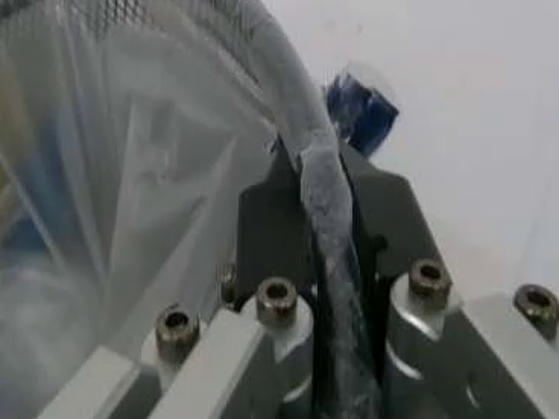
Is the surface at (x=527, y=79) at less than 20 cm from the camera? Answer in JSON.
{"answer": false}
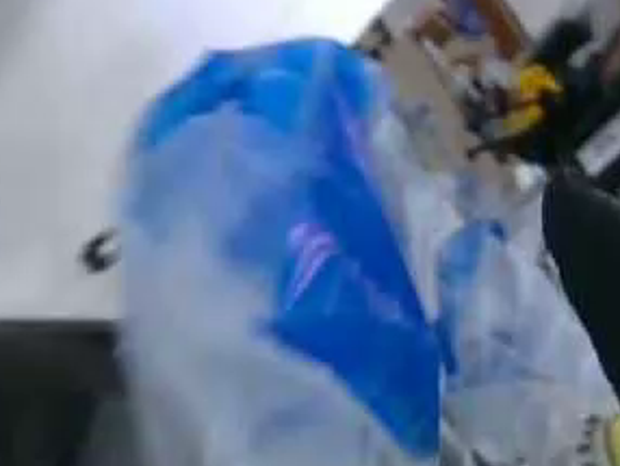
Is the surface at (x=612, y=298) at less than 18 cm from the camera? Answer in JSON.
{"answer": true}
